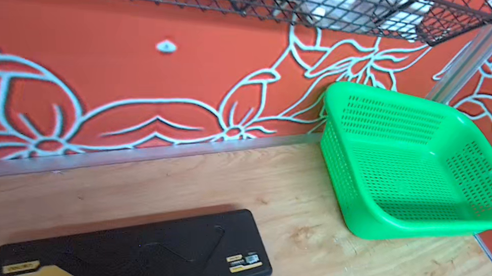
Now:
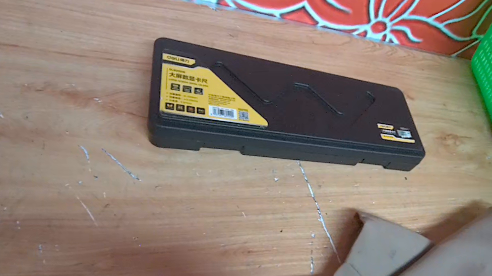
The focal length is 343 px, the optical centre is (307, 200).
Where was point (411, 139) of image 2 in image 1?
[259, 261]
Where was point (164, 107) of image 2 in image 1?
out of view
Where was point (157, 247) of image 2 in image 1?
out of view
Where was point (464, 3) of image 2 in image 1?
[305, 100]
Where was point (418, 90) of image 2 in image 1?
[272, 191]
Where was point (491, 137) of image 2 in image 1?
[338, 217]
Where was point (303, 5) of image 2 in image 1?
[154, 135]
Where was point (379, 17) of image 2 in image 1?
[231, 125]
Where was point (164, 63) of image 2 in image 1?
out of view
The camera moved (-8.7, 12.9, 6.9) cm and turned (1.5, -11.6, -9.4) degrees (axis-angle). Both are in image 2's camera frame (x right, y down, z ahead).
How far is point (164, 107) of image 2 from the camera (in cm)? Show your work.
In image 1: out of view, so can't triangulate
Depth: about 24.1 cm
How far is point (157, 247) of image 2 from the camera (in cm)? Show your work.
In image 1: out of view, so can't triangulate
Depth: about 21.9 cm
